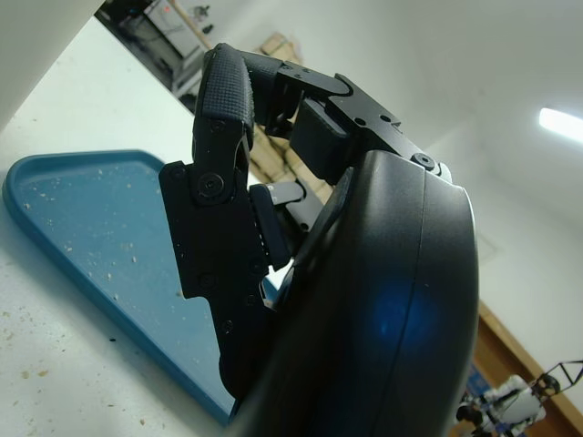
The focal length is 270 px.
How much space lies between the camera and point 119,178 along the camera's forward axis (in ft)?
0.73

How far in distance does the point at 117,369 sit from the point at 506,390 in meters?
2.08

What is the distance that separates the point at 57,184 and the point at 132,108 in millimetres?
206

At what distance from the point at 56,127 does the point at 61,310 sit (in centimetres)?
15.0

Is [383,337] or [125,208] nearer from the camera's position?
[383,337]

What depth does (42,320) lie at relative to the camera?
11.8cm

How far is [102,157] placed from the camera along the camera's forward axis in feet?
0.69

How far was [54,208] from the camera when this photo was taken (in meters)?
0.16

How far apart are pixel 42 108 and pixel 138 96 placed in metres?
0.20

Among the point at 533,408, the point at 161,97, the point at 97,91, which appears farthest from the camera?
the point at 533,408

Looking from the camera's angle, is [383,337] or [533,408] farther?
[533,408]

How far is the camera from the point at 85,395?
0.376 ft

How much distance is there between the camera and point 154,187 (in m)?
0.26

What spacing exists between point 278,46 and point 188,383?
3.41m

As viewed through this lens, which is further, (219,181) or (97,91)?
(97,91)

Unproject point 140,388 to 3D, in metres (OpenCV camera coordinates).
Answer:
(-0.071, 0.086, 0.136)

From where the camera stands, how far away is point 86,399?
0.11 m

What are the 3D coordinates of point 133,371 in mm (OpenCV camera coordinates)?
(-76, 79, 137)

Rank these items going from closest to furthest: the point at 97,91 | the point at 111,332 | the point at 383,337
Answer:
the point at 383,337, the point at 111,332, the point at 97,91

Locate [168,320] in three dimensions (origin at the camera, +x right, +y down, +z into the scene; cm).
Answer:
(-7.3, 6.7, 17.3)

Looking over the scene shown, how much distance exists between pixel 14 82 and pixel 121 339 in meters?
0.13

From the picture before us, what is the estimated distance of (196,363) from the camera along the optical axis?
0.17 meters

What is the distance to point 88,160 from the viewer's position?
0.20m
